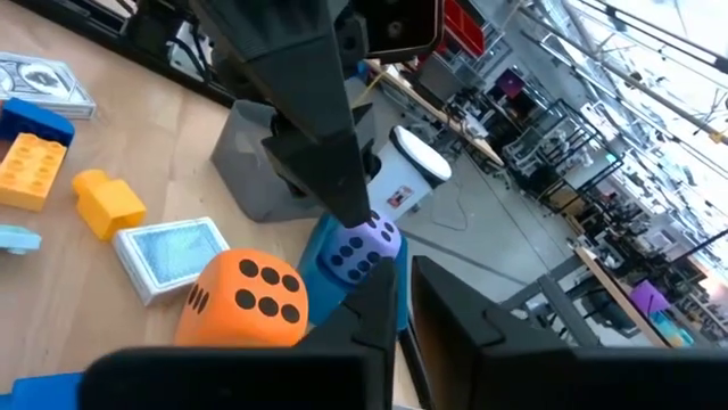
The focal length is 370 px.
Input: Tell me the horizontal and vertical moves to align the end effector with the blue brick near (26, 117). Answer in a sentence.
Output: The move is 291 millimetres left and 18 millimetres up.
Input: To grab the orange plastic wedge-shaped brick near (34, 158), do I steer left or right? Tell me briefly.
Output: Confirmed: left.
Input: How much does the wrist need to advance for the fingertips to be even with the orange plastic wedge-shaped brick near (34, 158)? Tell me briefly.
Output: 192 millimetres along the approach axis.
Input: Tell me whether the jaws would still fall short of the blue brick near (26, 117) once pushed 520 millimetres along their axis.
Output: No
